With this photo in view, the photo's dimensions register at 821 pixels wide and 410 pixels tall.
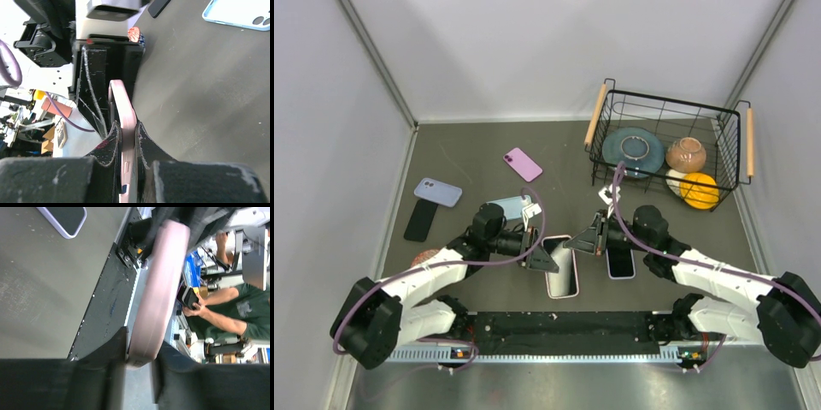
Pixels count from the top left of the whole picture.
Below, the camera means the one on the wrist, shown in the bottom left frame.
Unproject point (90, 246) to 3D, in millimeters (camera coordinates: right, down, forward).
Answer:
(-84, -117, 319)

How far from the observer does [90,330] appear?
11.99 inches

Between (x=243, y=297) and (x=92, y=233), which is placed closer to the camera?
(x=92, y=233)

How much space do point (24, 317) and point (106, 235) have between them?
245mm

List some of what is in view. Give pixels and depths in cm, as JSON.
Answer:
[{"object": "green shirt", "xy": [242, 312], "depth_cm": 104.4}]

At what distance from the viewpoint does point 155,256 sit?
7.6 cm

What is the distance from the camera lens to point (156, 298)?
0.071m

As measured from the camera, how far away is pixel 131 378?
1.379 feet

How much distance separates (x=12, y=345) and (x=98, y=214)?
28.7cm

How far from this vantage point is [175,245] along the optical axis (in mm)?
76

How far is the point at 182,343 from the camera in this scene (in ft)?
2.593

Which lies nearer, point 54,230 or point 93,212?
point 54,230

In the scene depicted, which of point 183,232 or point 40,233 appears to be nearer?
point 183,232

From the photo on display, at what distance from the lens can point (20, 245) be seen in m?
0.207

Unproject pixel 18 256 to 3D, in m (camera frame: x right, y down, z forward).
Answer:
(-0.141, -0.062, 0.204)

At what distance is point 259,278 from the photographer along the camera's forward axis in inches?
34.38

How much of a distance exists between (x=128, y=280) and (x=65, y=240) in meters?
0.196

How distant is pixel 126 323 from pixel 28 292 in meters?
0.233
